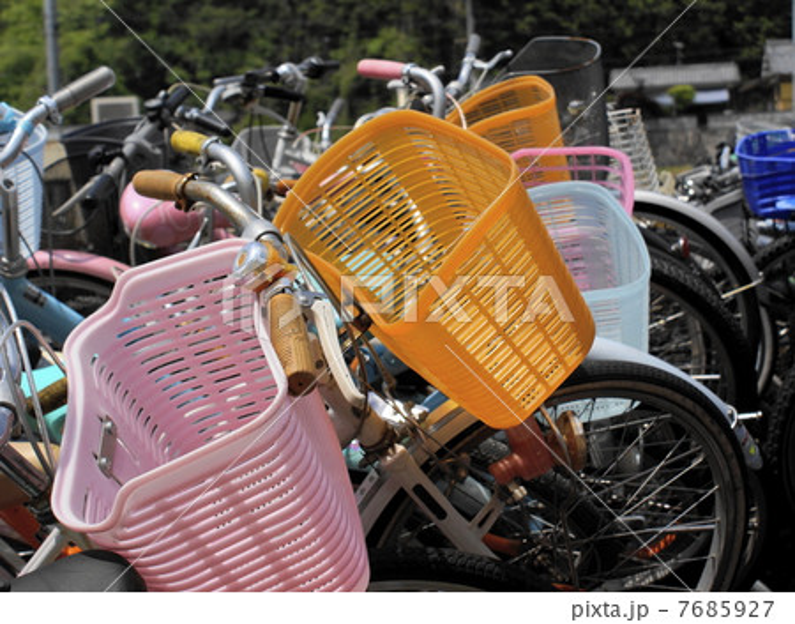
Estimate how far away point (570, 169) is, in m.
2.721
